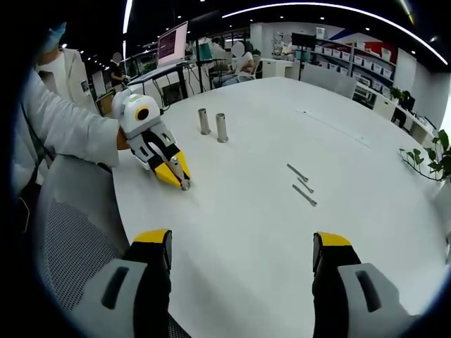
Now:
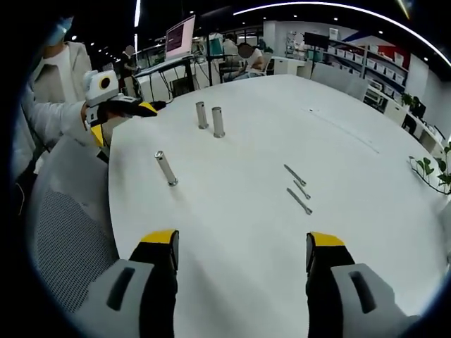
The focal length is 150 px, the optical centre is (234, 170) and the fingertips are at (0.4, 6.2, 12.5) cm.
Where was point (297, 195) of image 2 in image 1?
[302, 190]
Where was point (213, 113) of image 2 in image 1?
[217, 119]
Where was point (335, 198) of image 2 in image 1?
[334, 192]
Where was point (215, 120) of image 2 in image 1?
[219, 126]
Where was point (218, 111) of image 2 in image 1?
[221, 117]
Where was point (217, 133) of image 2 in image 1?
[220, 138]
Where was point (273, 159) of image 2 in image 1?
[274, 161]
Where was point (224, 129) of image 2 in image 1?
[227, 134]
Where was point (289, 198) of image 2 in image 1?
[294, 194]
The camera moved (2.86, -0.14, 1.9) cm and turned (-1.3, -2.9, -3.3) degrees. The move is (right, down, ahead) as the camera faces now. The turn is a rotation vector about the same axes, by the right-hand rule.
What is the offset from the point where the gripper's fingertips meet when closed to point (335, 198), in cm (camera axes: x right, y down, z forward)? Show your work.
Match in image 1: (334, 192)
Lens distortion: too large to triangulate
Depth by eye ≈ 19.4 cm
Right of the camera ≈ 15.8 cm
Down from the camera ≈ 4.5 cm
Offset = (right, down, depth) − fingertips = (15.8, 4.5, 19.4) − (0.4, 6.2, 12.5) = (15.4, -1.7, 6.9) cm
Between the fingers? no
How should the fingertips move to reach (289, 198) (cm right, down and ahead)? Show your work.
Match in image 1: (294, 194)
Lens distortion: too large to triangulate
Depth by eye ≈ 20.4 cm
Right of the camera ≈ 7.9 cm
Down from the camera ≈ 4.1 cm
Offset = (right, down, depth) − fingertips = (7.9, 4.1, 20.4) − (0.4, 6.2, 12.5) = (7.5, -2.1, 7.9) cm
Between the fingers? no
